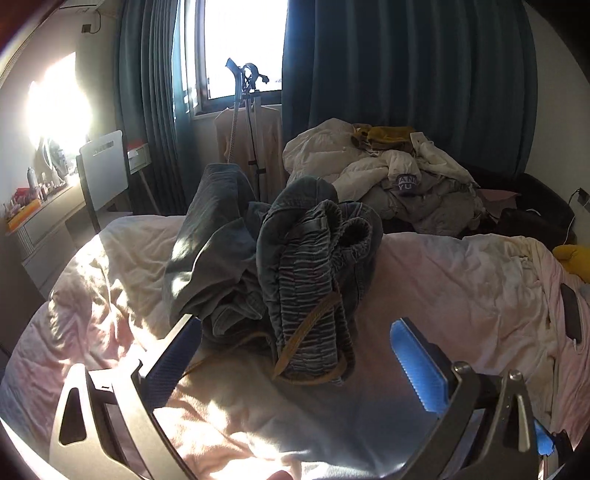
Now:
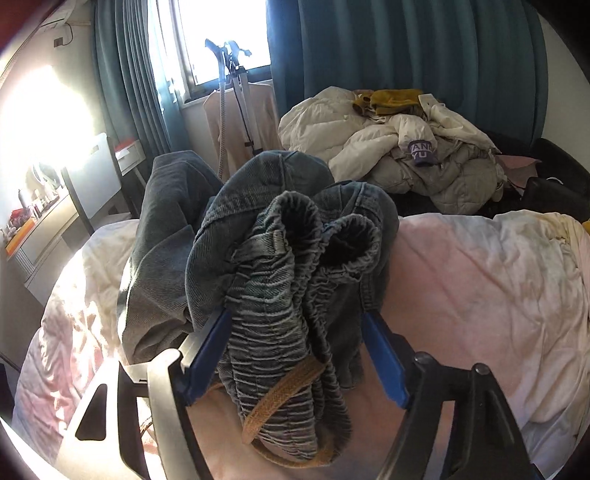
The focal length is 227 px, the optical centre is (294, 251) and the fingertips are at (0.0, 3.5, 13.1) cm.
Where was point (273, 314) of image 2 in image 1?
[317, 261]
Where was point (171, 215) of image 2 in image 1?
[231, 207]
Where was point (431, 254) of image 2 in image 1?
[406, 259]
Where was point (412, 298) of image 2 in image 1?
[390, 286]
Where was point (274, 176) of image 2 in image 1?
[312, 191]
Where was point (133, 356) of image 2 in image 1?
[179, 313]
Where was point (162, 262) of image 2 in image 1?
[230, 236]
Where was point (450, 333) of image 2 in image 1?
[420, 312]
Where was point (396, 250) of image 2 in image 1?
[380, 253]
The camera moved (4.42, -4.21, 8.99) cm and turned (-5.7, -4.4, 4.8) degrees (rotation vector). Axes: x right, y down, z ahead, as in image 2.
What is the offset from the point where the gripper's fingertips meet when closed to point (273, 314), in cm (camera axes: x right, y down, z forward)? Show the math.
Match in image 1: (317, 261)
Lens distortion: small
With the camera's turn undone = (317, 261) rotated by (5.7, 4.4, -4.8) degrees = (335, 236)
Parallax in y = 236 − 314 = -78 px
Pixels from centre = 236 − 251 = -15 px
Depth = (focal length × move down − pixels from centre × move ahead) / parallax = (227 × (-4.21) − (-15) × 8.99) / (-78) = (-955.67 − (-134.85)) / (-78) = -820.82 / (-78) = 10.5 cm
Right of the camera = (x − centre x) × depth / focal length = (273 − 294) × 10.5 / 227 = -1.0 cm
Down from the camera = (y − centre y) × depth / focal length = (314 − 251) × 10.5 / 227 = 2.9 cm
From the fingertips = (right, down, depth) − fingertips = (-1.0, 2.9, 10.5) − (0.0, 3.5, 13.1) = (-1.0, -0.6, -2.6) cm
If I closed now, would that point be between the fingertips? maybe
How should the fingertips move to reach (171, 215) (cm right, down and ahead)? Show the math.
Match in image 1: (231, 207)
Lens distortion: too large to triangulate
Depth by eye ≈ 17.3 cm
Right of the camera ≈ -10.7 cm
Down from the camera ≈ -3.1 cm
From the fingertips = (right, down, depth) − fingertips = (-10.7, -3.1, 17.3) − (0.0, 3.5, 13.1) = (-10.7, -6.6, 4.2) cm
If I closed now, would that point be between the fingertips? no
